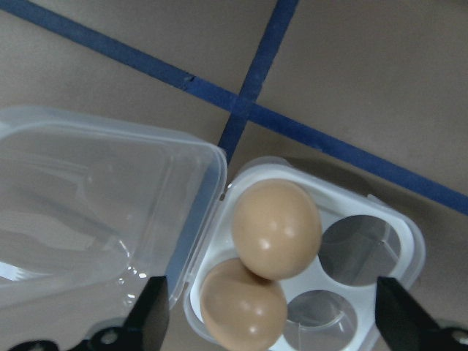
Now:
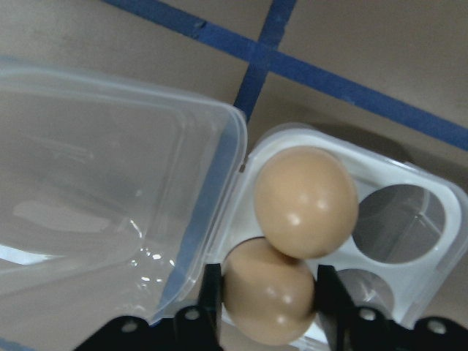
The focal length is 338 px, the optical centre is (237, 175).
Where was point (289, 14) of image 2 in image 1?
[266, 73]
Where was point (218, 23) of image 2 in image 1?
[204, 77]
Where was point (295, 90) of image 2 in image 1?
[270, 137]
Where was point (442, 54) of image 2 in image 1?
[395, 111]
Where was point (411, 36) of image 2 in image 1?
[369, 95]
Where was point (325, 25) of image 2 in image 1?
[296, 83]
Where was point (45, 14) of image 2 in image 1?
[52, 64]
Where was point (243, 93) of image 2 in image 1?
[225, 138]
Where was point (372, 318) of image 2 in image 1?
on the gripper
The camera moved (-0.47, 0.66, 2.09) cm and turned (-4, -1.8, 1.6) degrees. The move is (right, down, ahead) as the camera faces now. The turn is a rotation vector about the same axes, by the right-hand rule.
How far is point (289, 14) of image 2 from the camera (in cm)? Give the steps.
Same point in image 1: (266, 73)
Lens distortion: small
With the camera's turn undone = (266, 73) rotated by (4, 1.8, -1.6) degrees = (274, 45)
Parallax in y = 45 - 14 = 31 px
Pixels from centre = 45 - 175 = -130 px
Depth = (focal length * move down - pixels from centre * move ahead) / parallax = (338 * 0.66 - (-130) * 2.09) / 31 = (223.08 - (-271.7)) / 31 = 494.78 / 31 = 16.0 cm
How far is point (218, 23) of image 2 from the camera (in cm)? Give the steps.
Same point in image 1: (204, 77)
Lens distortion: small
With the camera's turn undone = (204, 77) rotated by (4, 1.8, -1.6) degrees = (211, 52)
Parallax in y = 52 - 23 = 29 px
Pixels from centre = 52 - 175 = -123 px
Depth = (focal length * move down - pixels from centre * move ahead) / parallax = (338 * 0.66 - (-123) * 2.09) / 29 = (223.08 - (-257.07)) / 29 = 480.15 / 29 = 16.6 cm
